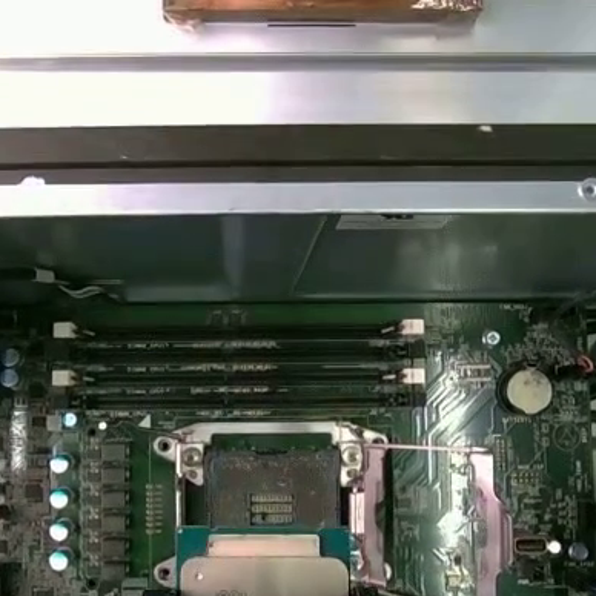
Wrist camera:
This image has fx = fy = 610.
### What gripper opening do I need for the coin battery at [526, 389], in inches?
0.9 inches

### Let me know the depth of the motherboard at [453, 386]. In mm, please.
271 millimetres

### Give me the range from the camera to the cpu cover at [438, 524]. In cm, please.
26.7 centimetres

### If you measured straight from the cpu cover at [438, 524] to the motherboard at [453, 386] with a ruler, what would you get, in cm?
6.1 centimetres

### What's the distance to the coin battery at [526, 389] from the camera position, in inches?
10.4 inches

